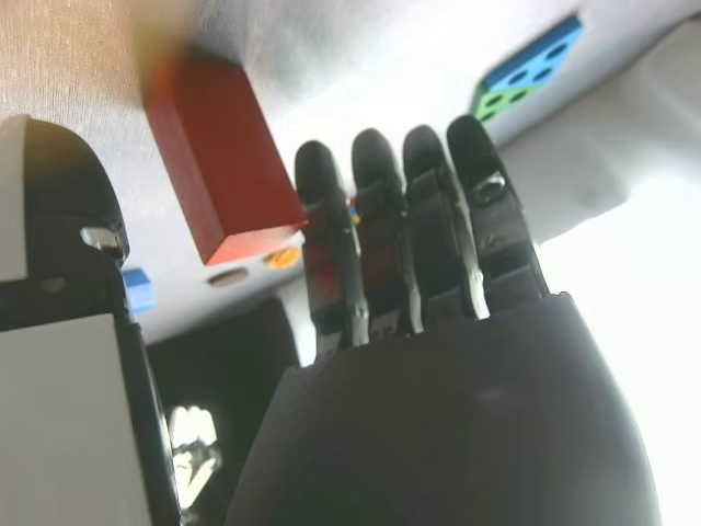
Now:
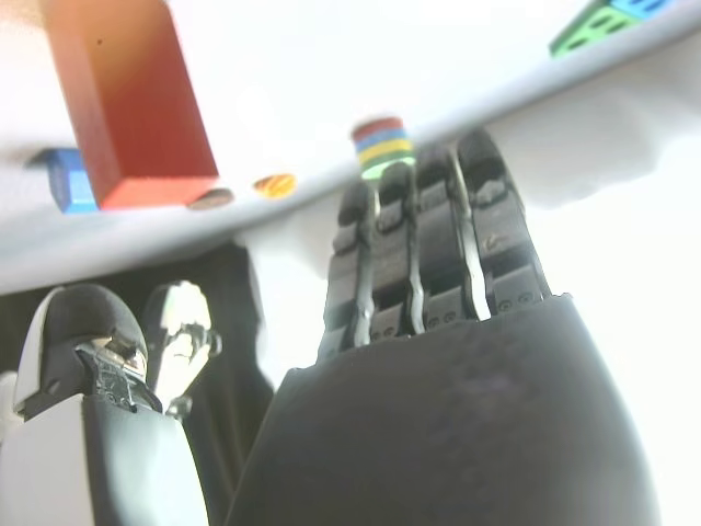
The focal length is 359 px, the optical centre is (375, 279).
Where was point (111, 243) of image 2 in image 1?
[166, 318]
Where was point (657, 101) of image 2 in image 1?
[615, 134]
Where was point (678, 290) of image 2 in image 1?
[675, 317]
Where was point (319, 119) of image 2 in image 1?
hidden
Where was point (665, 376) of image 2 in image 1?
[679, 407]
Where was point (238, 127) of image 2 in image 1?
hidden
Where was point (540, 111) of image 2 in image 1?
[509, 157]
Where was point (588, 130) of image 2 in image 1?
[555, 170]
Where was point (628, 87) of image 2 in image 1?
[585, 124]
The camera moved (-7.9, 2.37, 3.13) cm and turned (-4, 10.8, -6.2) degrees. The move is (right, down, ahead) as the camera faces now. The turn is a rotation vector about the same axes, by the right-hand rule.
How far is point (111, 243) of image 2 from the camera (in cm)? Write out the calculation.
Same point in image 1: (166, 318)
Lens distortion: small
With the camera's turn undone = (166, 318) rotated by (4, -10.8, 6.2) degrees = (62, 267)
Parallax in x = 62 - 111 = -49 px
Pixels from centre = 62 - 375 = -313 px
Depth = (focal length * move right - pixels from centre * move ahead) / parallax = (359 * (-7.9) - (-313) * 3.13) / (-49) = (-2836.1 - (-979.69)) / (-49) = -1856.41 / (-49) = 37.9 cm
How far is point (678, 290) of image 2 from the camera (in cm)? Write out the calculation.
Same point in image 1: (675, 317)
Lens distortion: small
With the camera's turn undone = (675, 317) rotated by (4, -10.8, 6.2) degrees = (570, 313)
Parallax in x = 570 - 678 = -108 px
Pixels from centre = 570 - 375 = 195 px
Depth = (focal length * move right - pixels from centre * move ahead) / parallax = (359 * (-7.9) - 195 * 3.13) / (-108) = (-2836.1 - 610.35) / (-108) = -3446.45 / (-108) = 31.9 cm
